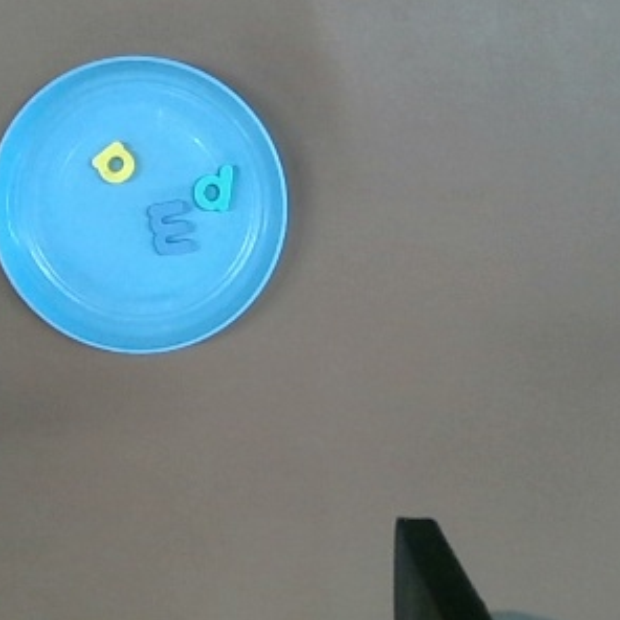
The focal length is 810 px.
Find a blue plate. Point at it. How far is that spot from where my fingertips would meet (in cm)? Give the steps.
Where the fingertips would meet: at (158, 535), depth ~ 16.4 cm
Blue plate: at (141, 241), depth ~ 55.9 cm
Ahead = object depth - fingertip depth = 55.9 - 16.4 = 39.5 cm
Right of the fingertips ~ -3.7 cm
Down from the fingertips ~ -5.3 cm
Straight-line distance = sqrt(ahead**2 + right**2 + down**2) = sqrt(39.5**2 + (-3.7)**2 + (-5.3)**2) = 40.0 cm
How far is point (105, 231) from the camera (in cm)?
55.8
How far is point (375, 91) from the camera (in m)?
0.548
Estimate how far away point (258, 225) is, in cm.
55.2
